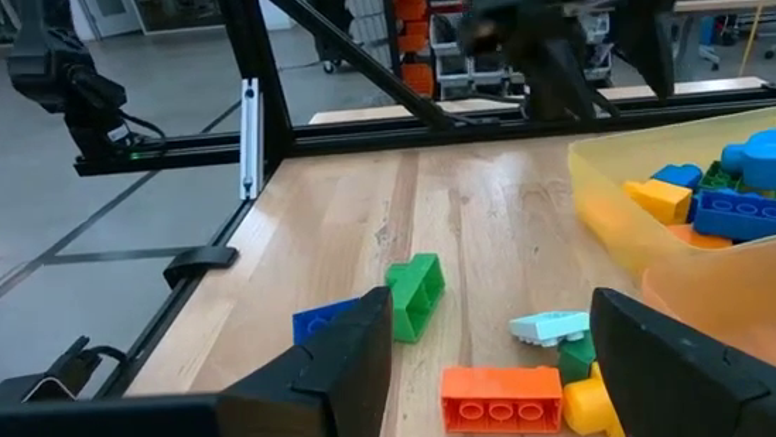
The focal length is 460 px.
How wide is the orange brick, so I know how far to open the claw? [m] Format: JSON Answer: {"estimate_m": 0.035}
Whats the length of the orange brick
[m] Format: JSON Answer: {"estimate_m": 0.063}
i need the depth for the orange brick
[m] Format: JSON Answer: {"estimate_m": 0.237}
